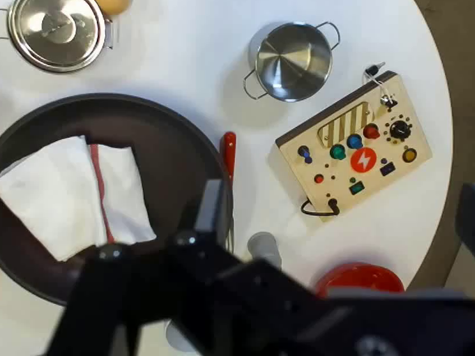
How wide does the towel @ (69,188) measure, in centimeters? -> 16.0 cm
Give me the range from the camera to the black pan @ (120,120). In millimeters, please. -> 546 mm
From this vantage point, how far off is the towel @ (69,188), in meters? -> 0.537 m
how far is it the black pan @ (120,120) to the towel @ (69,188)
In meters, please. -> 0.107 m
